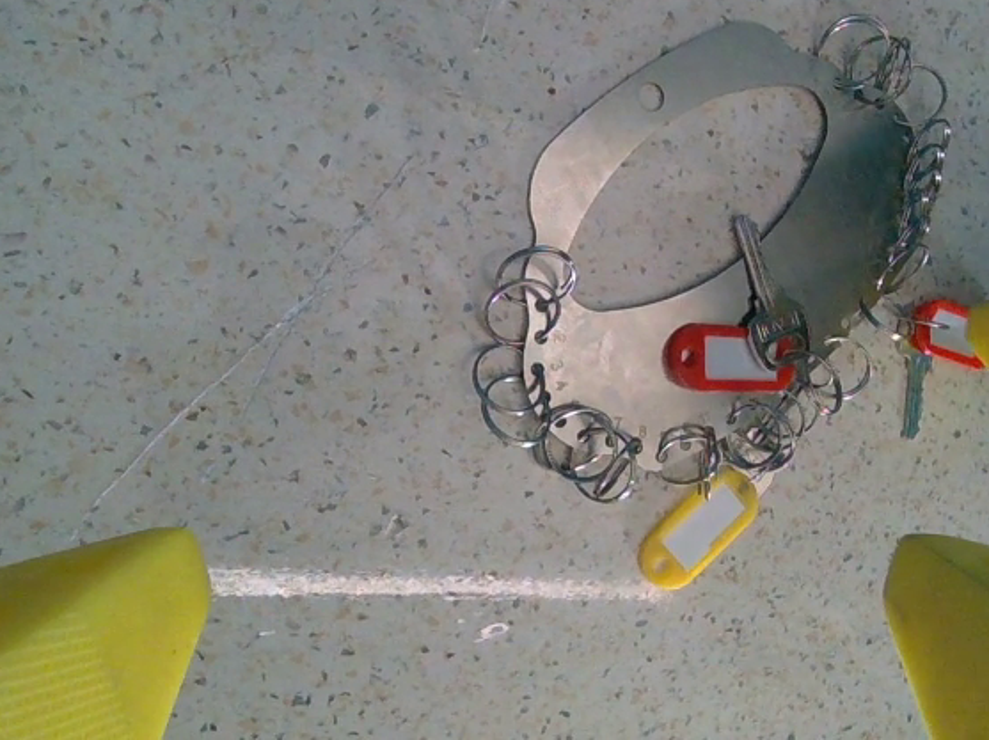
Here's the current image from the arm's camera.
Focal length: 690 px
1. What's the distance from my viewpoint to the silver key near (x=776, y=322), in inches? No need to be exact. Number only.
10
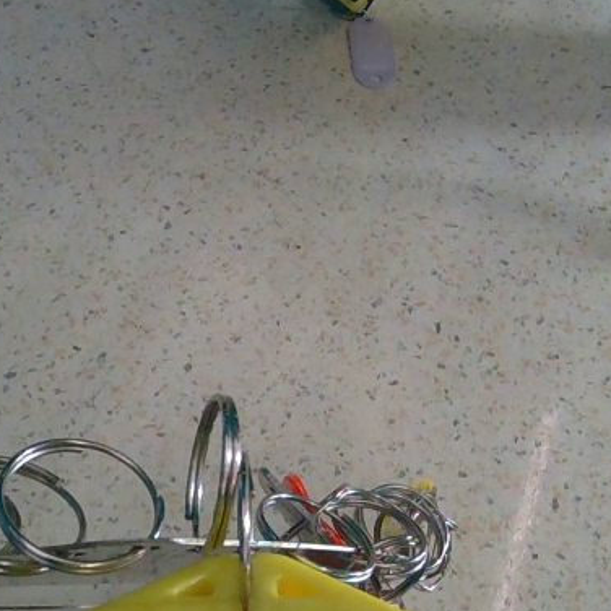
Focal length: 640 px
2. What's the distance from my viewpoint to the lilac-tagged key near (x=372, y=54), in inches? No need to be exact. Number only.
13
